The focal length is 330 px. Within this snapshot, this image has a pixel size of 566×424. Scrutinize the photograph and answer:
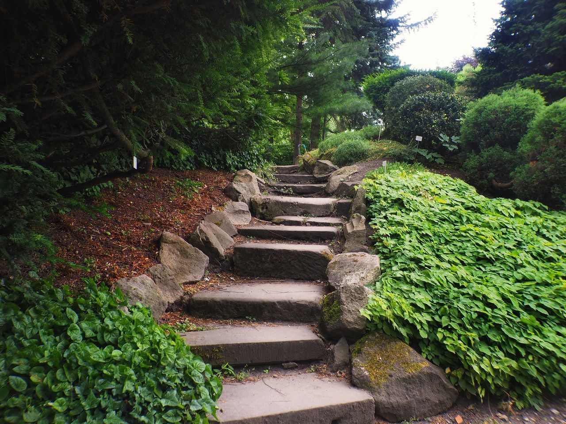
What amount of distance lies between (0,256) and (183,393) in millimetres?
1407

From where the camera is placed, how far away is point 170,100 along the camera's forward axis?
8.38 feet

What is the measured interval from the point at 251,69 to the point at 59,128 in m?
1.85

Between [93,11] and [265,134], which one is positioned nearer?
[93,11]

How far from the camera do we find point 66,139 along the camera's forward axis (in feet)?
8.68

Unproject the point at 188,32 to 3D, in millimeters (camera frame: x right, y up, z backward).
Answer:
(-650, 1232, -2256)

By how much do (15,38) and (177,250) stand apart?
2207 mm

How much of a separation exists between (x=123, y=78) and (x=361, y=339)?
2.70 m

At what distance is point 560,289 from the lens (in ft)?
9.47

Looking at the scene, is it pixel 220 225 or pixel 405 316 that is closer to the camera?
pixel 405 316

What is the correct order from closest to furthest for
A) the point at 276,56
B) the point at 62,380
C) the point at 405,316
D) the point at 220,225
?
the point at 62,380, the point at 405,316, the point at 220,225, the point at 276,56

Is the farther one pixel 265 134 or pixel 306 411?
pixel 265 134

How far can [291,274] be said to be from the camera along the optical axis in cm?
373

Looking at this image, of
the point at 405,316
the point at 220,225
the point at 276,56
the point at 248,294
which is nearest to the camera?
the point at 405,316

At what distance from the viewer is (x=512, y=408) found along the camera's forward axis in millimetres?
2424

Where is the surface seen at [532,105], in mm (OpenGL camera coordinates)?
(4172, 1781, -5512)

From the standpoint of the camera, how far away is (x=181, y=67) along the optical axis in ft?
8.16

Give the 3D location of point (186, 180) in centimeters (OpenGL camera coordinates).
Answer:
(-147, 48, -503)

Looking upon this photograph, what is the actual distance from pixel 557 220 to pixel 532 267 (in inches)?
61.8

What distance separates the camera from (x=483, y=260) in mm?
3373

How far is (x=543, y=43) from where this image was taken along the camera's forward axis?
802cm

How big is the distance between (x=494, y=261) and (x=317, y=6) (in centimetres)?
294

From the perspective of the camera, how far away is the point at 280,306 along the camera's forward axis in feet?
10.1
